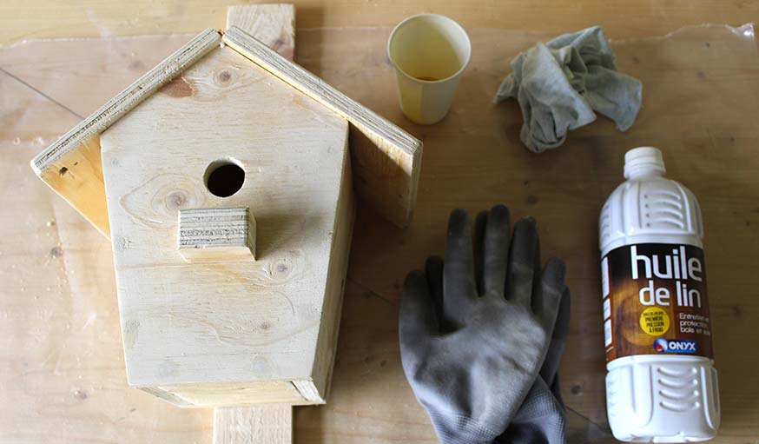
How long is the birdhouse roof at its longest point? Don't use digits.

Twenty-eight centimetres.

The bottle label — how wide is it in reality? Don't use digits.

Nine centimetres.

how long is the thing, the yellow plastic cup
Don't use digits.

Nine centimetres.

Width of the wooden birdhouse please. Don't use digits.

Twenty-seven centimetres.

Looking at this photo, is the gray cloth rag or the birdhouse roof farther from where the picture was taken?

The gray cloth rag.

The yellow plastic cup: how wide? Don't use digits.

Six centimetres.

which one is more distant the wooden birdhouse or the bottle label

The bottle label.

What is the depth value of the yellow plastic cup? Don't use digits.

Seventy-seven centimetres.

